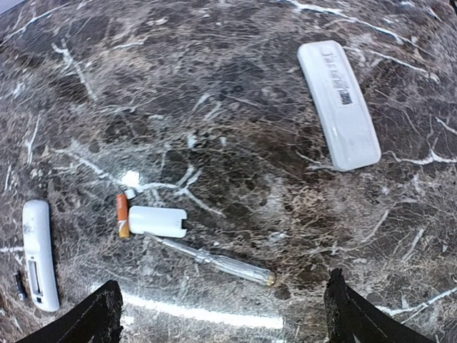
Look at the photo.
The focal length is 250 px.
Operator: In this image, should the gripper shift left or right to widen the gap between itself and the loose white cover @ (158, 222)?
Robot: Right
Operator: Is the thin grey metal rod @ (215, 261) within 21 cm of the gripper fingertips along a straight line? (Y/N)
Robot: Y
